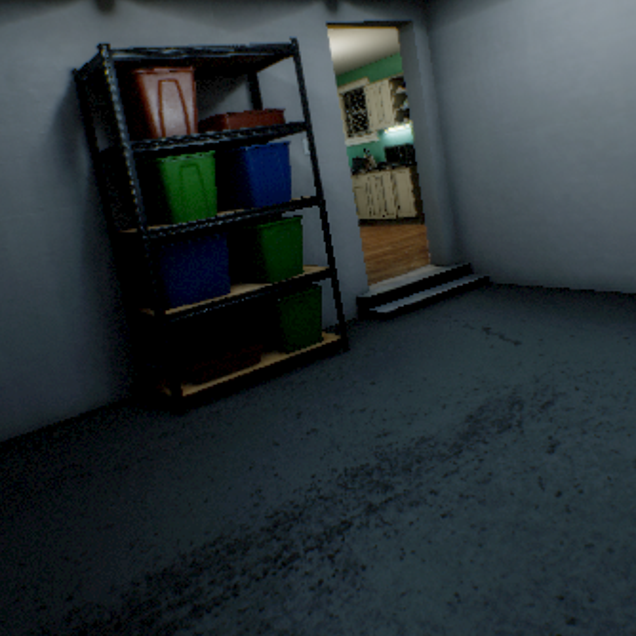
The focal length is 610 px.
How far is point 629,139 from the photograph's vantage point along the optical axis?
3871 mm

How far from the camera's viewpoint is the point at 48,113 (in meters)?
3.42

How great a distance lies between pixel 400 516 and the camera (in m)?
2.15

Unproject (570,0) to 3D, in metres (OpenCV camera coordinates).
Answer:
(1.71, -2.14, 3.89)

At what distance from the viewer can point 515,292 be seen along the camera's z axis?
4.75 meters

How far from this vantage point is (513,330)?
12.7 ft

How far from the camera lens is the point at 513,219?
481 centimetres

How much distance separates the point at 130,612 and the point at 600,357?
97.9 inches

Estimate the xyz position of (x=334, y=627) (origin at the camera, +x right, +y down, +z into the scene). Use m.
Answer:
(0.05, 0.81, 1.73)

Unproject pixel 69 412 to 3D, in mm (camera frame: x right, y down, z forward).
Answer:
(-1469, 540, 3711)

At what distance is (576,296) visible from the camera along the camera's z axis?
4360 mm

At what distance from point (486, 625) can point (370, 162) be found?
839cm

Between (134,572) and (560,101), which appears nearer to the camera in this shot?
(134,572)

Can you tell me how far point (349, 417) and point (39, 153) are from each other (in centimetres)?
229

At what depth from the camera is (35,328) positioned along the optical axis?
3.54 m

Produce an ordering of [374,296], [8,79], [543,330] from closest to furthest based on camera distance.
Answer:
[8,79], [543,330], [374,296]

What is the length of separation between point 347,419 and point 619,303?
219cm

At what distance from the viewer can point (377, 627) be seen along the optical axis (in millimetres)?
1697

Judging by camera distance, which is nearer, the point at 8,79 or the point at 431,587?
the point at 431,587

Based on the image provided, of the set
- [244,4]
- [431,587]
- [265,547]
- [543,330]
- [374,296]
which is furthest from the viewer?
[374,296]

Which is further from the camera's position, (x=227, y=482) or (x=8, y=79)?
(x=8, y=79)

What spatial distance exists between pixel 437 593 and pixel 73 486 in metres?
1.76

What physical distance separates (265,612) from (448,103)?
4311 millimetres
